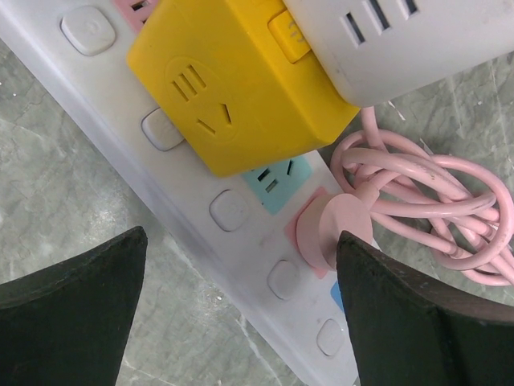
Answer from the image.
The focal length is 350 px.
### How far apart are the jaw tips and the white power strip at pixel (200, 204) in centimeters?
~2.7 cm

